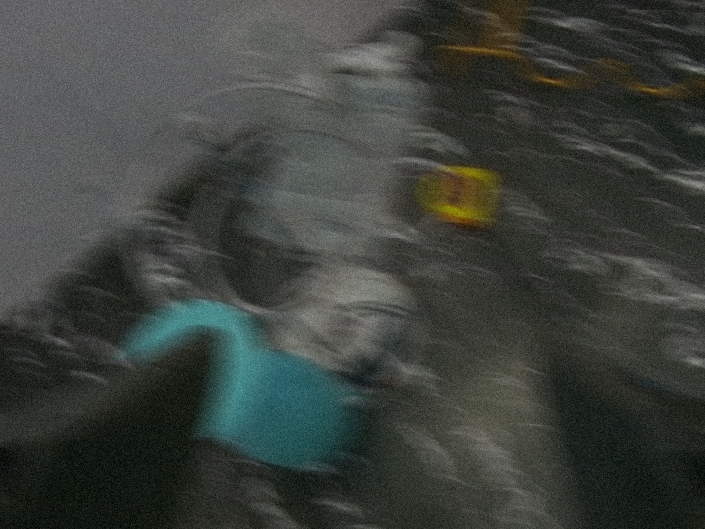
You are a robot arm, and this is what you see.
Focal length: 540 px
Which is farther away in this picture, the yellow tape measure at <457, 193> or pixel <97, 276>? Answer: pixel <97, 276>
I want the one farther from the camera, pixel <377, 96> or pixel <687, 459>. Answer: pixel <377, 96>
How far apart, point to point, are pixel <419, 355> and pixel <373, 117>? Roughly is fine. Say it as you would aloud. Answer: twenty-five centimetres
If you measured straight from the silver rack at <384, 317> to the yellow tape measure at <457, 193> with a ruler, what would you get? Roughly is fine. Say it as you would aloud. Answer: fourteen centimetres
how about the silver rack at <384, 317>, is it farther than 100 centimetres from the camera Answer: no
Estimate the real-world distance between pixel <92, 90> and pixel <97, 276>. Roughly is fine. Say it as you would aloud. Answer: twenty-one centimetres
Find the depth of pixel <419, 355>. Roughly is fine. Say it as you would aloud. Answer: forty-nine centimetres
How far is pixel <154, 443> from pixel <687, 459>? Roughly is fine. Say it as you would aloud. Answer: ten centimetres
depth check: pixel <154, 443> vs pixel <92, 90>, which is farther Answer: pixel <92, 90>
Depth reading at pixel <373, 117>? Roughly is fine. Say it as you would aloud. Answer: fifty-six centimetres
